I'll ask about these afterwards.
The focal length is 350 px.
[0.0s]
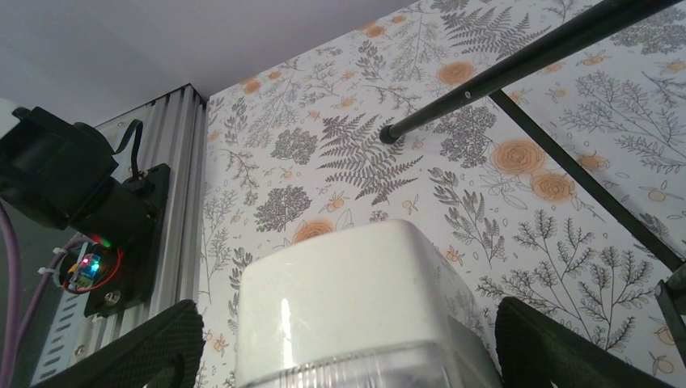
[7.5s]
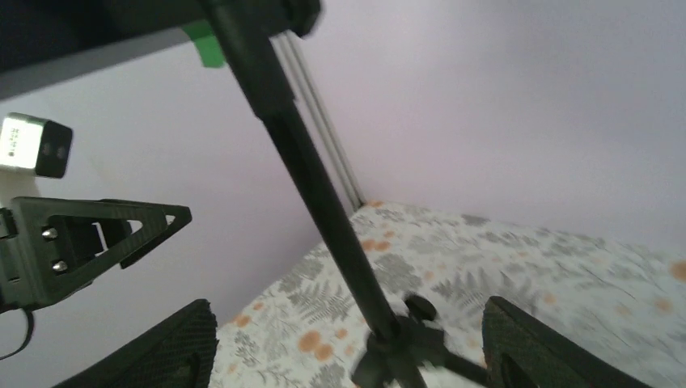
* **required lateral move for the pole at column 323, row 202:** left
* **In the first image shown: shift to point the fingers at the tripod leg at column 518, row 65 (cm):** right by 8.0, then up by 5.8
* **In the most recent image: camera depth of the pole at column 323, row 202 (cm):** 16.5
